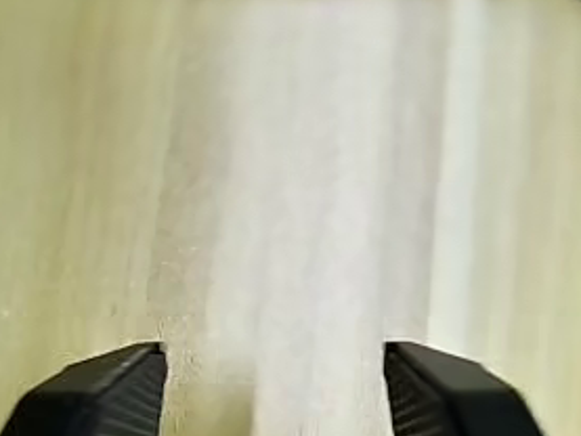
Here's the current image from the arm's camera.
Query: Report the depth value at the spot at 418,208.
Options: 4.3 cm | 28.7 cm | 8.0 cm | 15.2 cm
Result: 15.2 cm
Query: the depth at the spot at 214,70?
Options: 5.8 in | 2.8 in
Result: 5.8 in
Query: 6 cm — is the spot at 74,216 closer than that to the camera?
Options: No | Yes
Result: No
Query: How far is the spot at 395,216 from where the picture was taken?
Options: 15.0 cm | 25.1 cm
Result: 15.0 cm
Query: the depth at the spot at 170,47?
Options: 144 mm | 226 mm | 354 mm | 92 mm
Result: 144 mm
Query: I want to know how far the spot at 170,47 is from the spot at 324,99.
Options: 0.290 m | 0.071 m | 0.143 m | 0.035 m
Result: 0.035 m
